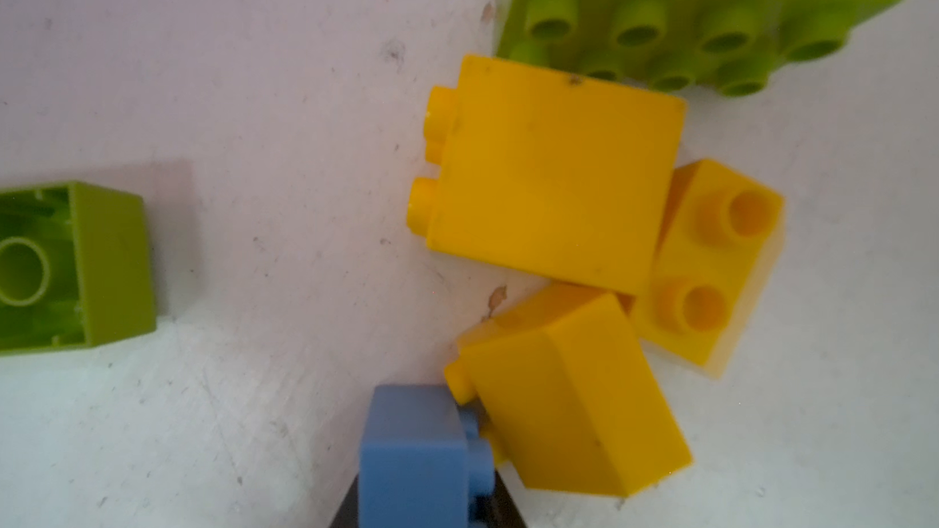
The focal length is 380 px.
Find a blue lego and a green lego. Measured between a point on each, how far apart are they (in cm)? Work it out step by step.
Blue lego: pixel (425, 460), depth ≈ 6.6 cm
Green lego: pixel (673, 14), depth ≈ 7.1 cm
Difference in the image plane ≈ 8.8 cm
Depth difference = 7.1 - 6.6 = 0.5 cm
Straight-line distance = √(difference in the image plane² + depth difference²) = √(8.8² + 0.5²) = 8.8 cm
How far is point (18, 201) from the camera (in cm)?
8.0
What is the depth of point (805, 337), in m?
0.095
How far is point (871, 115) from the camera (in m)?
0.093
